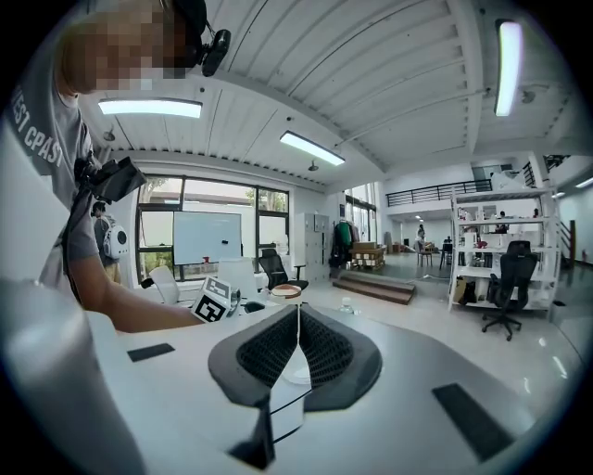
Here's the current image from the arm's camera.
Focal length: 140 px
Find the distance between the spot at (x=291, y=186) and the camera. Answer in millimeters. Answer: 3707
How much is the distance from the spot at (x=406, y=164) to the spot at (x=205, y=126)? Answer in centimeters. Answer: 386.3
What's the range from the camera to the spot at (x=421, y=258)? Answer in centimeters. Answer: 356.5
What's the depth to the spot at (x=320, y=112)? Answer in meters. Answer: 1.514
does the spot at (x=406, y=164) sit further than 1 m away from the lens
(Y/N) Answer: Y
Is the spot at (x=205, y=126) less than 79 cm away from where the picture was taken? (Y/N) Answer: N
